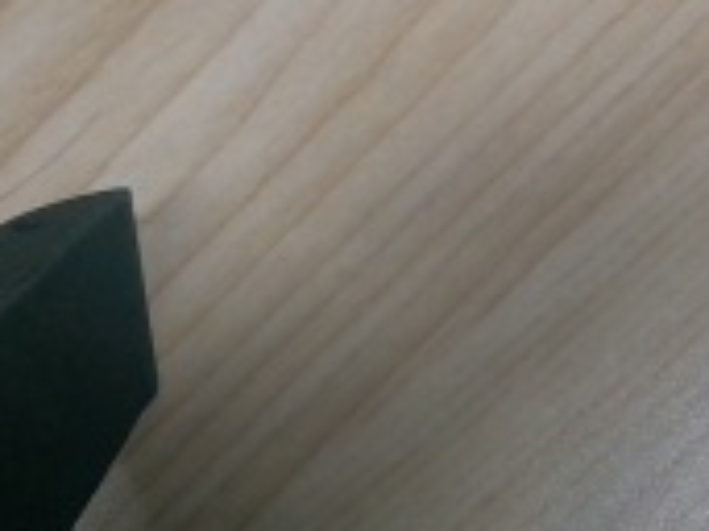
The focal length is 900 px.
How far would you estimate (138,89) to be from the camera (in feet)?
0.41

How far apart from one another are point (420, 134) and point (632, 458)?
0.159ft

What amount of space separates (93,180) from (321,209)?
30 millimetres

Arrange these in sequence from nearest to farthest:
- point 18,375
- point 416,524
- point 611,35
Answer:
point 18,375 → point 416,524 → point 611,35

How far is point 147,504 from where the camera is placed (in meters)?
0.10

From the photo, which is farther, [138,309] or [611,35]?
[611,35]

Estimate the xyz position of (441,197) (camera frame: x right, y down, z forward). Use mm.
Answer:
(11, -9, 113)

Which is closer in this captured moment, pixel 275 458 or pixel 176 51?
pixel 275 458

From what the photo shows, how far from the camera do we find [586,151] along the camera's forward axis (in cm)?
11.3

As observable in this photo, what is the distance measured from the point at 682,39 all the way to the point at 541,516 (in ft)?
0.22

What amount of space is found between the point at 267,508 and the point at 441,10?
2.75 inches

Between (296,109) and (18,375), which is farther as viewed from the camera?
(296,109)

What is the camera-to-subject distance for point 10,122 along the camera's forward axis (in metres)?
0.12

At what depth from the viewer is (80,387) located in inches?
3.27

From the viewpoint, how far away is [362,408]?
104 millimetres

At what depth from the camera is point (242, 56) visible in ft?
0.41

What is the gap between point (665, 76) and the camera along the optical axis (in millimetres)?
117

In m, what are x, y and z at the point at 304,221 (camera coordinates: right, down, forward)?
(-0.006, -0.005, 0.114)

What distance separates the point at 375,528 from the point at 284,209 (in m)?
0.04

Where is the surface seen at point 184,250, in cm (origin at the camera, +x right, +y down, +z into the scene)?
(-2.0, -0.2, 11.4)

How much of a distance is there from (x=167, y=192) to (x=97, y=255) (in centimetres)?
3.3

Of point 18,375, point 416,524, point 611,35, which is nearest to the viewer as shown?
point 18,375

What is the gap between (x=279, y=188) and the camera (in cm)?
11.6
